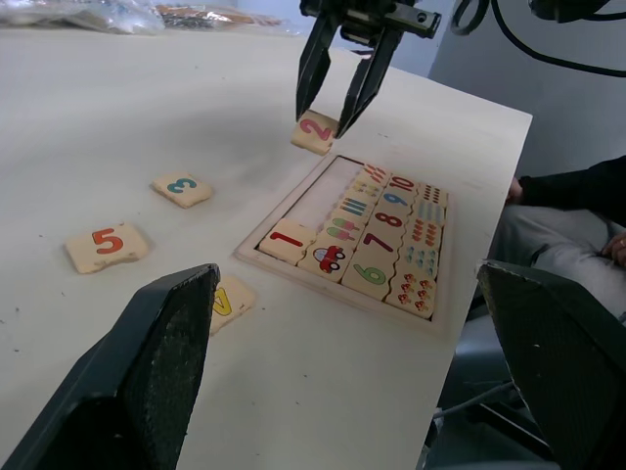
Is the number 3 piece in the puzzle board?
No, it's on the table.

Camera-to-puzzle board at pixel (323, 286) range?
227 millimetres

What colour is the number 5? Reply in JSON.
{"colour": "red"}

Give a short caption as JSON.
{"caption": "A robot gripper holds a number piece above a wooden counting puzzle on a white table."}

